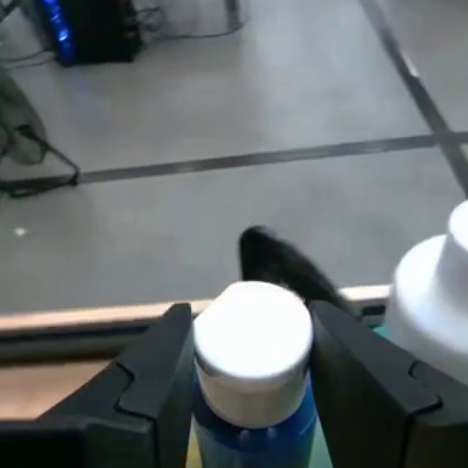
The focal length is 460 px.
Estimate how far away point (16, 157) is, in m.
1.812
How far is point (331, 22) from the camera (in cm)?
258.2
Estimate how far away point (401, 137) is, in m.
1.785
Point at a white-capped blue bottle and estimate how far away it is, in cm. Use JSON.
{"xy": [254, 410], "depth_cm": 9.9}
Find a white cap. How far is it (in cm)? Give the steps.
Pixel: (251, 327)
Opposite edges: (253, 281), (253, 427)
Span in the image = 427 - 281 = 146 px
Actual span ≈ 3.2 cm
Depth = focal length · actual span / span in the image = 460 · 3.2 / 146 = 10.1 cm
